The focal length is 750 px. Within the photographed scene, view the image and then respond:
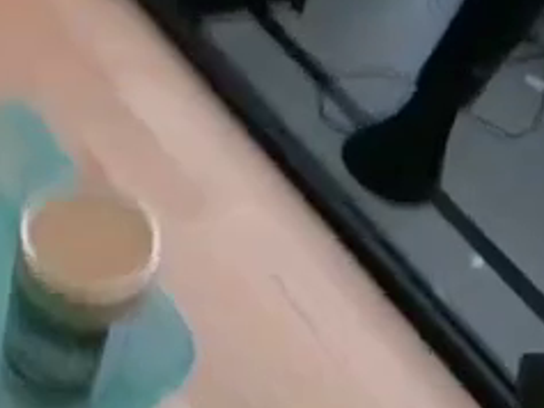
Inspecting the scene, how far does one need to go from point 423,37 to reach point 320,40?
37.6cm

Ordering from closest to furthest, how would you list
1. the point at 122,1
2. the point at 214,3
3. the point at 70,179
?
the point at 70,179, the point at 122,1, the point at 214,3

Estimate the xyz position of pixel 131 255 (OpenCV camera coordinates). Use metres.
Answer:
(-0.057, 0.021, 0.296)

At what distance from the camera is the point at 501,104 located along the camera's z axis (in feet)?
7.39

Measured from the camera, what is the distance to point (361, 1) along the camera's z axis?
2357 millimetres

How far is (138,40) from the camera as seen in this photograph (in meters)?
0.56

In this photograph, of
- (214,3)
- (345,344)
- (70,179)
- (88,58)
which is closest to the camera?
(70,179)

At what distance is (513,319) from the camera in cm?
170.1

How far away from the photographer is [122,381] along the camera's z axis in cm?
36.8

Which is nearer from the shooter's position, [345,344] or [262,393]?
[262,393]

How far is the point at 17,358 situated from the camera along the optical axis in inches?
13.01

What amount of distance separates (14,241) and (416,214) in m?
1.49

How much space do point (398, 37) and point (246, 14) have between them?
1.619ft

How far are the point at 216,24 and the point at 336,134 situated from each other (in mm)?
450

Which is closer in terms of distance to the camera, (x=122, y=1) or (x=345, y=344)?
(x=345, y=344)

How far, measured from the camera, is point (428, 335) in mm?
468

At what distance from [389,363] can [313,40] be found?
1.77 meters

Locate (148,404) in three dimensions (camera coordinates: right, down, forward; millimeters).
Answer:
(-58, 94, 339)

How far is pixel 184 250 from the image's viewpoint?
0.45m

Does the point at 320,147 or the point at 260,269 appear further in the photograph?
the point at 320,147

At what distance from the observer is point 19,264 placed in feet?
0.94

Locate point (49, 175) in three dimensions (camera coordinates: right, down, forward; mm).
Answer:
(-123, -16, 401)

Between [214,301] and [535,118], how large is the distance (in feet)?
6.62
